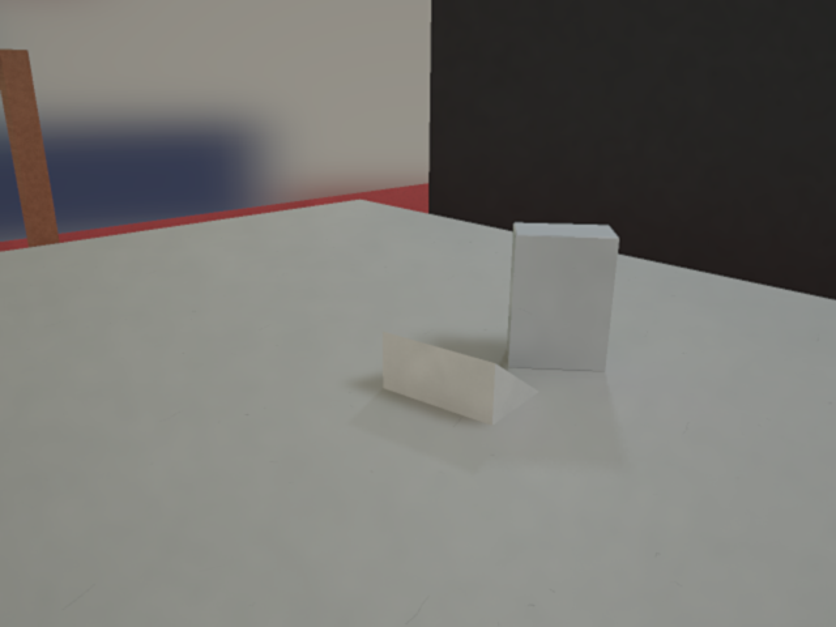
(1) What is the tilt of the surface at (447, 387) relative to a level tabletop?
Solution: 90 deg
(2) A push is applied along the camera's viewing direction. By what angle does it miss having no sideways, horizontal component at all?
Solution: 71 deg
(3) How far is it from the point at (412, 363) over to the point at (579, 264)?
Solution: 5 inches
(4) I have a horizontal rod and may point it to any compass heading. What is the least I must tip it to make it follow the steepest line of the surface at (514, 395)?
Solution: 90 deg
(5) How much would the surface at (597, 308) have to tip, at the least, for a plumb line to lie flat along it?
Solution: 0 deg
